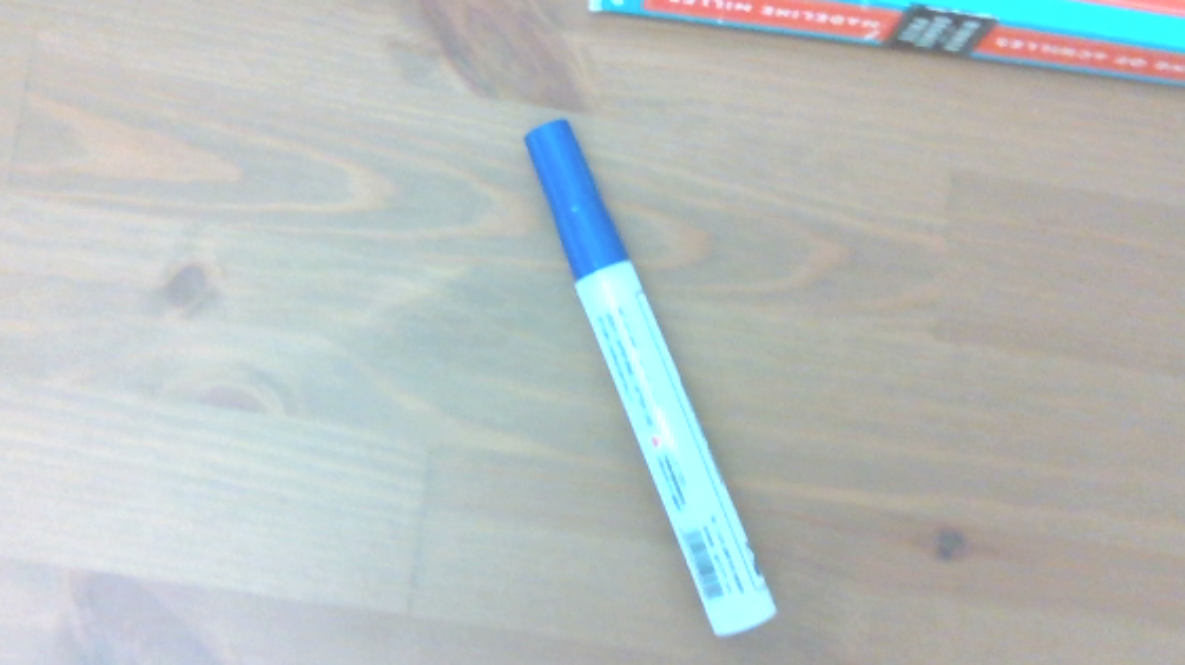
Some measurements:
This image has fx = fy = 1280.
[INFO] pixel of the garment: Not in view
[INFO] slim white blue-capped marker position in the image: (651, 376)
